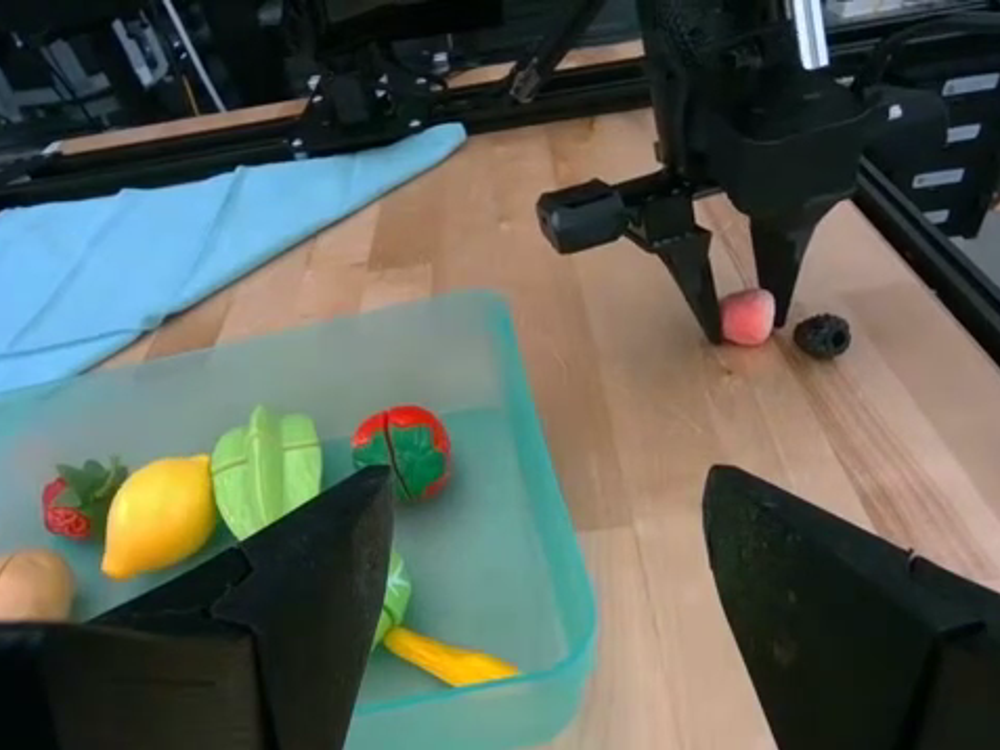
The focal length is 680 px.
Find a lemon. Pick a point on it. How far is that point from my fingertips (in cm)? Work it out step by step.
Where the fingertips would meet: at (553, 503), depth ≈ 11.0 cm
Lemon: at (160, 514), depth ≈ 28.7 cm
Ahead = object depth - fingertip depth = 28.7 - 11.0 = 17.7 cm
Right of the fingertips ≈ -15.0 cm
Down from the fingertips ≈ 3.6 cm
Total distance = sqrt(ahead^2 + right^2 + down^2) = sqrt(17.7^2 + (-15.0)^2 + 3.6^2) = 23.5 cm
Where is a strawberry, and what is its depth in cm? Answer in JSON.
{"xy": [76, 501], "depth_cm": 30.8}
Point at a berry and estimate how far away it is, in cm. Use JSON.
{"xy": [822, 338], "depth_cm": 33.1}
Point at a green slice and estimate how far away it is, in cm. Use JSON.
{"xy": [271, 470], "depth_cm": 29.0}
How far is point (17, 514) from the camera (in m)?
0.31
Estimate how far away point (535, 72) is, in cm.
58.1
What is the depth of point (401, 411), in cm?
30.2
